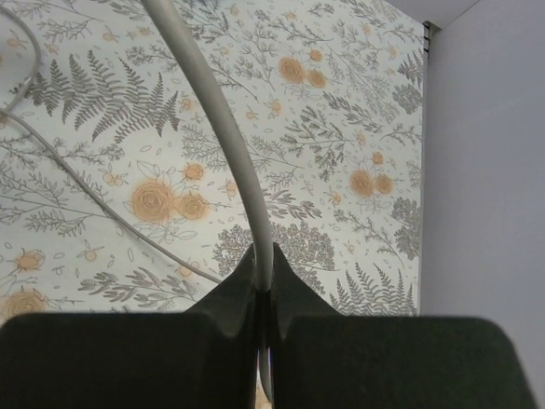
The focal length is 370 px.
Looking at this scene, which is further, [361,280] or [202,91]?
[361,280]

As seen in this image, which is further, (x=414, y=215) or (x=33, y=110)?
(x=414, y=215)

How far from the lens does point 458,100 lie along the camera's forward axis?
0.60m

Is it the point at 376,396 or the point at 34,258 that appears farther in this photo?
the point at 34,258

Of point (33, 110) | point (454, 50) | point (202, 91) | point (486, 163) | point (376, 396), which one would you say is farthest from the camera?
point (454, 50)

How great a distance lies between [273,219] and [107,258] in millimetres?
183

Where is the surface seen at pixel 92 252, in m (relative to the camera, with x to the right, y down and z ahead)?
(-0.166, 0.044, 0.335)

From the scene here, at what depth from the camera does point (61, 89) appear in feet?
1.17

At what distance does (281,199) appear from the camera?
1.450 ft

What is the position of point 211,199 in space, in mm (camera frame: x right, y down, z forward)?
(-67, -5, 400)

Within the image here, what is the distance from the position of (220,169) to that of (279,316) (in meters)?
0.35

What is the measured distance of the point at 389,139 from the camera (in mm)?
554

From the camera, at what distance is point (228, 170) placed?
41.8 centimetres

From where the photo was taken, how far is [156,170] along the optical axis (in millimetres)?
380

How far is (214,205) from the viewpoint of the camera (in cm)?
40.1

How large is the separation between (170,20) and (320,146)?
428 mm

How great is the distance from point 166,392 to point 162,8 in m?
0.07

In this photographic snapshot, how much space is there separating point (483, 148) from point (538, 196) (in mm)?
114

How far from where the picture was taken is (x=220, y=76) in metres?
0.44

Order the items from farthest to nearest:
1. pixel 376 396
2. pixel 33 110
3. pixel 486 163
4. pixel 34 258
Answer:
pixel 486 163
pixel 33 110
pixel 34 258
pixel 376 396

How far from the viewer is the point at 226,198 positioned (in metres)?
0.41

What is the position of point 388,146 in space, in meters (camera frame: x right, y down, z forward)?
(0.174, -0.086, 0.549)

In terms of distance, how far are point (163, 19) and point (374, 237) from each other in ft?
1.50
